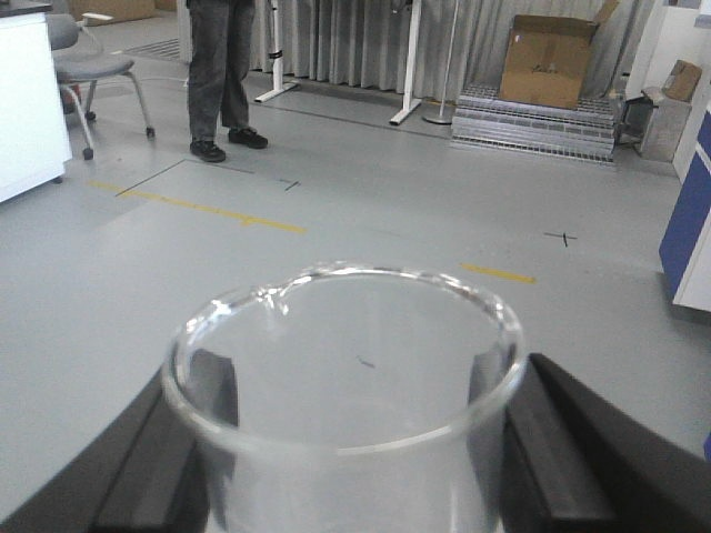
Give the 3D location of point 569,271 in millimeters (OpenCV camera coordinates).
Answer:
(851, 93, 2181)

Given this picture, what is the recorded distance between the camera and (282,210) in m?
2.499

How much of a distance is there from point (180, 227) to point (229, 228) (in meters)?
0.201

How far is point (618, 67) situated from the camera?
382.4cm

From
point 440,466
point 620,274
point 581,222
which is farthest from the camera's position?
point 581,222

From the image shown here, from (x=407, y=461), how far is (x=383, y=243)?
2.207 m

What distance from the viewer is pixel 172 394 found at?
0.096 metres

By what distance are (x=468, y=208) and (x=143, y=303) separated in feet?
5.034

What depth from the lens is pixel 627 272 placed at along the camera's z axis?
7.208 ft

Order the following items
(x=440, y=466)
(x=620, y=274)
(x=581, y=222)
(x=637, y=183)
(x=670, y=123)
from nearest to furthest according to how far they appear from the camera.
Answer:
(x=440, y=466) → (x=620, y=274) → (x=581, y=222) → (x=637, y=183) → (x=670, y=123)

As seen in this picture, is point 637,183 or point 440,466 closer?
point 440,466

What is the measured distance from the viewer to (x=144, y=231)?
7.422 feet

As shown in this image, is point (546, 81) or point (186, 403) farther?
point (546, 81)

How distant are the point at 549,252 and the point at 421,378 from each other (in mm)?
2321

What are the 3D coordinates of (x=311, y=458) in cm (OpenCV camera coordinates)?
(-0.7, 3.3, 8.7)

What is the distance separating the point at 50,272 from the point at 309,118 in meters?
2.198

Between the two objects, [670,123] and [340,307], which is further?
[670,123]

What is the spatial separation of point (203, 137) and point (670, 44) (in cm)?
302.3

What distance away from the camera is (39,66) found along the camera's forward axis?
2362 mm

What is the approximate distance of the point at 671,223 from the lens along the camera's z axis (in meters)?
2.075

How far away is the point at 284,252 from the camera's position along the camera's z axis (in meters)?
2.178

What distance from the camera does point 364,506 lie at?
85 mm

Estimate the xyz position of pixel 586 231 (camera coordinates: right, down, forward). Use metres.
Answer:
(1.051, -0.075, 2.503)
